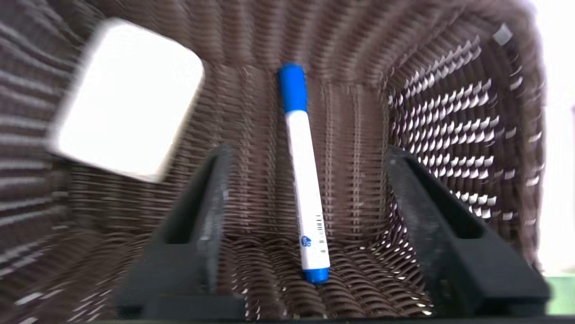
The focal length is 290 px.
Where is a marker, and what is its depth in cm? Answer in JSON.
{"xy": [304, 180], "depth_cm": 19.4}
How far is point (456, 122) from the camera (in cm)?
19.6
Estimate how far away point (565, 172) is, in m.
0.305
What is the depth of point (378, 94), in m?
0.254
